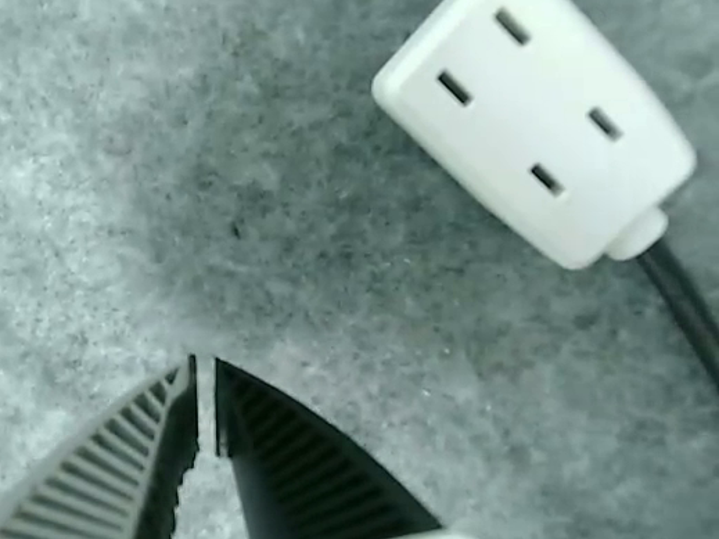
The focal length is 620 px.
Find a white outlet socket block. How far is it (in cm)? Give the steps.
Position in the image: (539, 107)
Opposite edges: (433, 11), (662, 232)
Apparent size = sqrt((662 - 433)^2 + (232 - 11)^2) = 318 px
True size: about 5.6 cm
Distance from the camera = focal length * true size / apparent size = 620 * 5.6 / 318 = 10.9 cm
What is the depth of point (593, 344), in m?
0.13
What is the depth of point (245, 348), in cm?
13.6
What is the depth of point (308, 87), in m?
0.12
